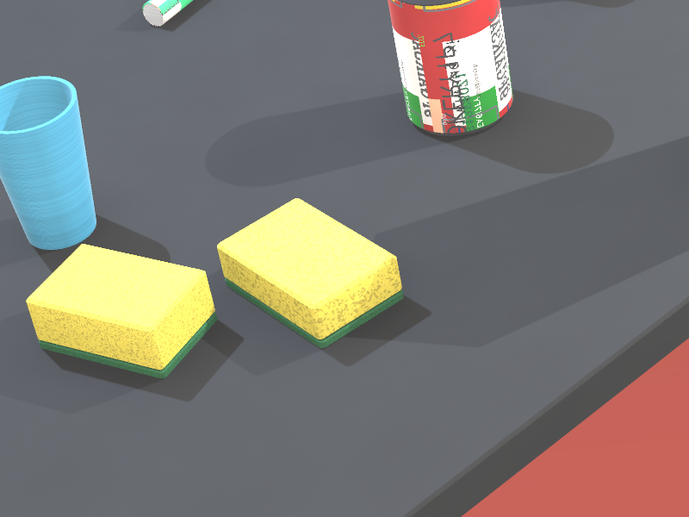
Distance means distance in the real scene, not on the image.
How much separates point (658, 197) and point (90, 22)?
0.528 meters

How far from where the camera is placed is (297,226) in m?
1.358

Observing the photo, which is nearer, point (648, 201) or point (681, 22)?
point (648, 201)

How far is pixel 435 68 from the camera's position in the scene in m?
1.438

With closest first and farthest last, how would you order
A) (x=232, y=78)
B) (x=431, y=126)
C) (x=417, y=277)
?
(x=417, y=277), (x=431, y=126), (x=232, y=78)

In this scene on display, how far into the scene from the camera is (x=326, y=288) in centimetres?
130.0

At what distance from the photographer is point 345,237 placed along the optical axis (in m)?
1.339

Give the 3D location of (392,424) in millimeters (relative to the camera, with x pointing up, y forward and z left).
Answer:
(-95, 1240, -28)

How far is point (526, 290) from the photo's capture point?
1.320m

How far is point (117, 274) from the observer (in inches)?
52.61

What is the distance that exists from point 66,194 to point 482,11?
299 millimetres

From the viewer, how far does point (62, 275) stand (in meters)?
1.345

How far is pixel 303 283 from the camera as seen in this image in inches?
51.47

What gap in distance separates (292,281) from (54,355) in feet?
0.526

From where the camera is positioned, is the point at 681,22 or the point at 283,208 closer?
the point at 283,208

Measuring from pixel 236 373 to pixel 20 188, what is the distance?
0.215 m

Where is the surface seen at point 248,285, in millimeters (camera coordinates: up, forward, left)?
(-17, 1346, 60)
